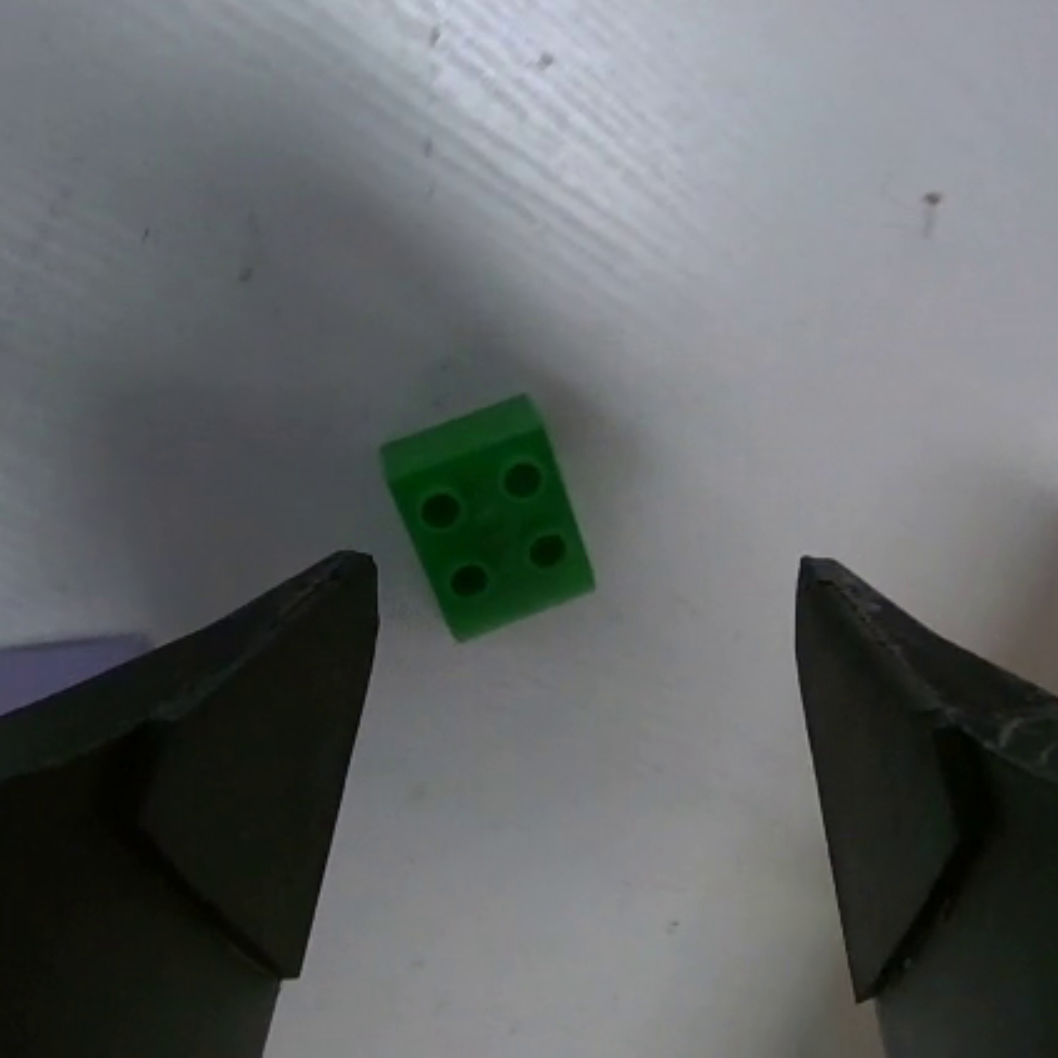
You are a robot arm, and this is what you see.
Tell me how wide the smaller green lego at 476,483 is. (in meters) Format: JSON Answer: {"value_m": 0.030}
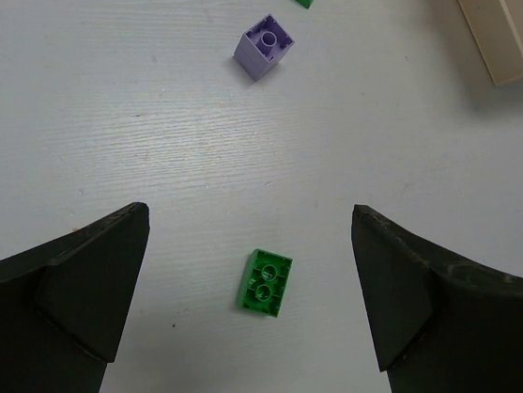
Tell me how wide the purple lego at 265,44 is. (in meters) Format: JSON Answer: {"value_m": 0.048}
